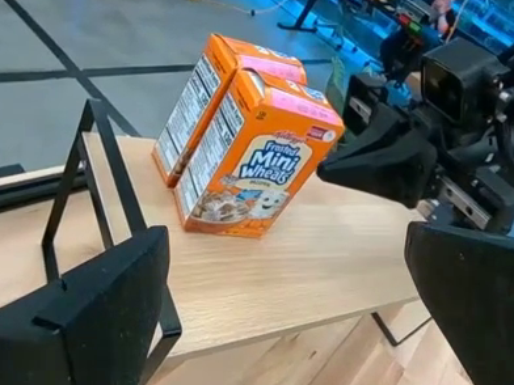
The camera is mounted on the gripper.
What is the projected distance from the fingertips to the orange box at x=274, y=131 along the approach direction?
About 0.172 m
